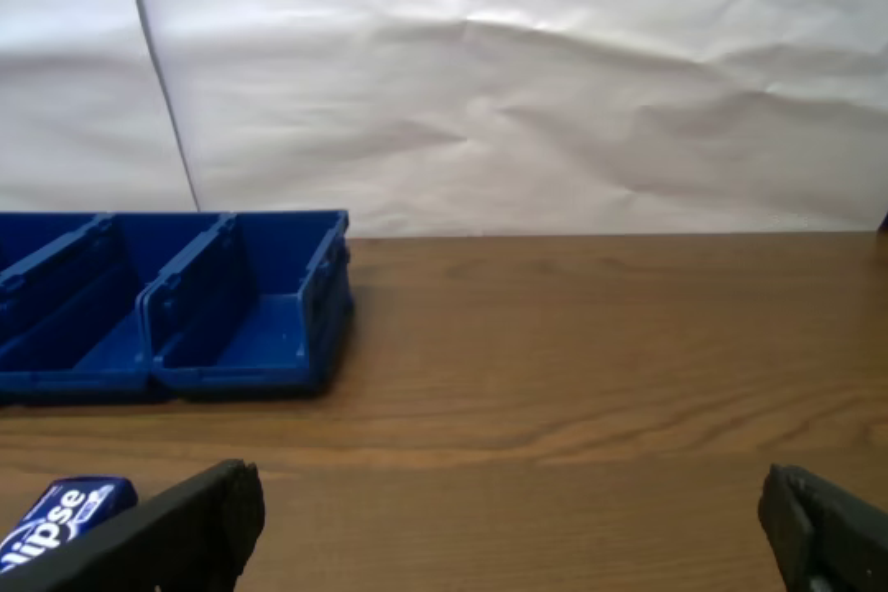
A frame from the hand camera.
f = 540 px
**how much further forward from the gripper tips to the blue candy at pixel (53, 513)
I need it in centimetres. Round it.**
10

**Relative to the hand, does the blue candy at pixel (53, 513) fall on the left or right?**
left

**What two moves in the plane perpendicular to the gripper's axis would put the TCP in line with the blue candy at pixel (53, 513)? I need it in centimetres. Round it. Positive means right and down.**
-22, 13

